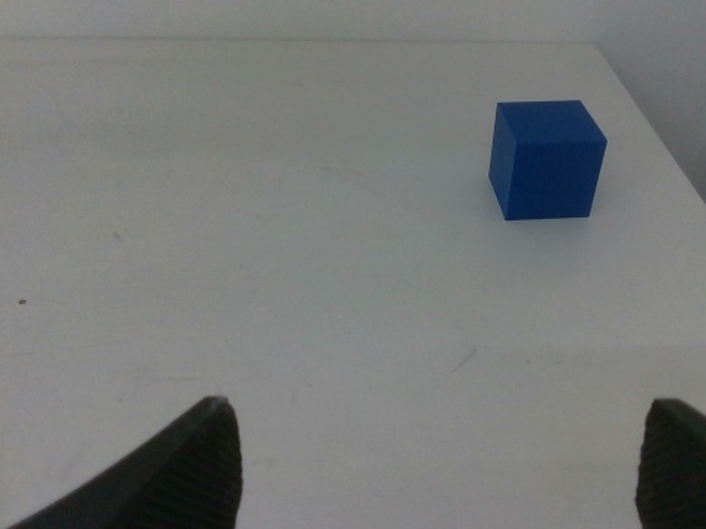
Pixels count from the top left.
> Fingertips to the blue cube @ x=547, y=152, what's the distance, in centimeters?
about 26.5cm
